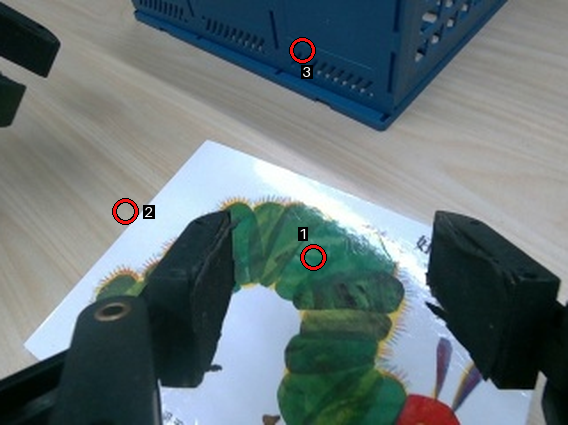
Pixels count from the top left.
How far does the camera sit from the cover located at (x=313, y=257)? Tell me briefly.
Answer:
Roughly 166 millimetres.
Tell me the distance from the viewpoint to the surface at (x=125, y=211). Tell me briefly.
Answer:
215 millimetres from the camera.
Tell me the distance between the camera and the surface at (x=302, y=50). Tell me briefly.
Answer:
About 230 millimetres from the camera.
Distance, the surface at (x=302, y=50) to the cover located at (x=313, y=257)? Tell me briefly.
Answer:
Around 133 millimetres.
